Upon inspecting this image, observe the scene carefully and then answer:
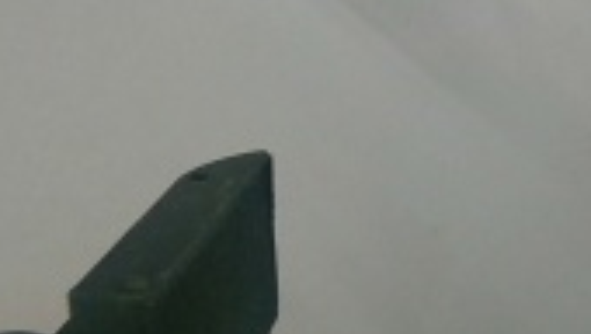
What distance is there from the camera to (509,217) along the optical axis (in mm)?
176

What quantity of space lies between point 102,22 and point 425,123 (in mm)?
97

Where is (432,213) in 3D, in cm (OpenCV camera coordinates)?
(3.3, 1.1, 18.0)

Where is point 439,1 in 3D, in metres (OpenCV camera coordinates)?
(0.041, -0.047, 0.210)

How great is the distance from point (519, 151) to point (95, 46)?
120 mm

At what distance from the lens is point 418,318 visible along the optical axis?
0.169 meters

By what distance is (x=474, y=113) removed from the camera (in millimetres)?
191

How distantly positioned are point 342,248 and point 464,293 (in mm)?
31

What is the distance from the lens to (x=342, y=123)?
0.197m

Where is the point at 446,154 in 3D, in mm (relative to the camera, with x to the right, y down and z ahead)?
(38, -3, 187)

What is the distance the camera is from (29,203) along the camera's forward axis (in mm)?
202

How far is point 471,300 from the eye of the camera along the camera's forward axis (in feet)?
0.555

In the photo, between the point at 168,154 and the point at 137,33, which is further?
the point at 137,33

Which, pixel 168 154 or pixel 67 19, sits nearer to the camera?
pixel 168 154

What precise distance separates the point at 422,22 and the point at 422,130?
0.115 ft

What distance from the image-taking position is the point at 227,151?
19.9 centimetres

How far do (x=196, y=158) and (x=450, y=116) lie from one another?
0.214 feet

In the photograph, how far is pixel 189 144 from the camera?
0.202 meters

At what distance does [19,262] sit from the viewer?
19.5 cm
